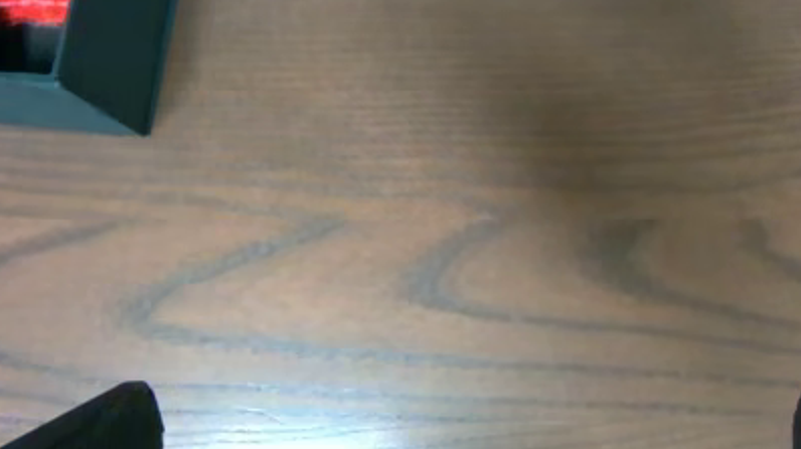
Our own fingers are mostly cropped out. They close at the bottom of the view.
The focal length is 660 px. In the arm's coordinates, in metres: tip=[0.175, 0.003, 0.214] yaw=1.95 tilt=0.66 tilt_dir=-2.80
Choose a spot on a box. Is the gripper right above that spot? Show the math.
Box: pixel (67, 77)
Going straight down, the gripper lands at: (454, 372)
Offset right in the image ≈ -0.158 m
Offset up in the image ≈ 0.116 m
Image right, in the arm's axes = (cos(yaw), sin(yaw)) = (cos(1.95), sin(1.95)) = (-0.370, 0.929)
Image up, in the arm's axes = (-sin(yaw), cos(yaw)) = (-0.929, -0.370)
Move = offset right × image right + offset up × image up = -0.158 × (-0.370, 0.929) + 0.116 × (-0.929, -0.370) = (-0.049, -0.190) m
New position = tip + move = (0.175, 0.003) + (-0.049, -0.190) = (0.126, -0.187) m
Distance to move = √((-0.049)² + (-0.190)²) = 0.196 m
Lined up (within 0.02 m)? 0.196 ≥ 0.02, so no
